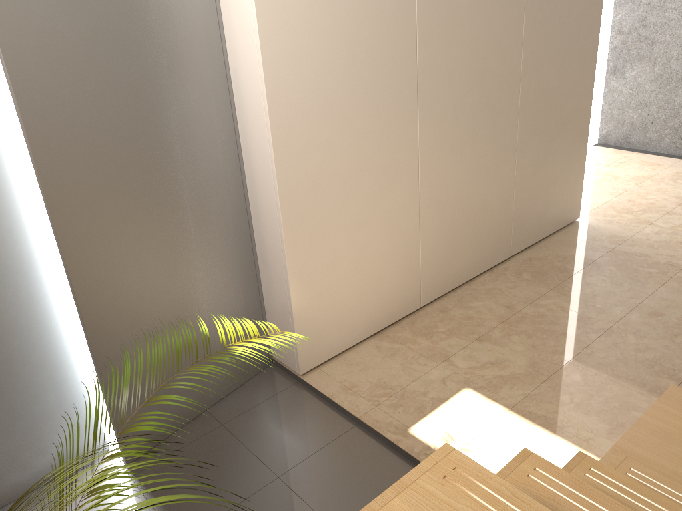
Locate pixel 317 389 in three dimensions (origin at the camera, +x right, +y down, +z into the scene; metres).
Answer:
(-0.10, 0.58, 2.57)

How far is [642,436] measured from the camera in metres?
1.94

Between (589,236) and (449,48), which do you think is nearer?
(449,48)

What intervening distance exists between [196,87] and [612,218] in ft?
9.91

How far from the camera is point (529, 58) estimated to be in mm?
3112

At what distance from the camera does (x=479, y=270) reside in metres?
3.37

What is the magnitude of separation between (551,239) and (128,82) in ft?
9.13

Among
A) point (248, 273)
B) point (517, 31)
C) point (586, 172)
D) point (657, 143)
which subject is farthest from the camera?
point (657, 143)

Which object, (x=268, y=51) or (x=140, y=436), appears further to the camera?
(x=140, y=436)

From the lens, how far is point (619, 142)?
17.9 feet

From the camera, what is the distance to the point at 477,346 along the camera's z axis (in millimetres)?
2770

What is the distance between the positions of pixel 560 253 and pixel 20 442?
2958 mm

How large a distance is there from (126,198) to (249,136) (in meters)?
0.54

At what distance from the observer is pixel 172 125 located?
2098 mm

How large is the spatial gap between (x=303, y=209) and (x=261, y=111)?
0.43 meters

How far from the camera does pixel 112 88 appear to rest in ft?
6.21

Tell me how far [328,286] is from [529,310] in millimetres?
1114

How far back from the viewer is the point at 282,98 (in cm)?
217

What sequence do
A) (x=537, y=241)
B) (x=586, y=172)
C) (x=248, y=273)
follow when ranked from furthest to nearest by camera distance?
1. (x=586, y=172)
2. (x=537, y=241)
3. (x=248, y=273)

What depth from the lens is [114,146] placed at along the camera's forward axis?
194 cm

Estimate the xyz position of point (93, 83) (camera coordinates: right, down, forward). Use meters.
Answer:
(-0.77, -0.54, 1.84)

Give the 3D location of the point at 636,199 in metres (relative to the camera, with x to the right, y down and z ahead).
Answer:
(2.13, -0.40, 4.26)

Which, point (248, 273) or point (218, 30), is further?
point (248, 273)
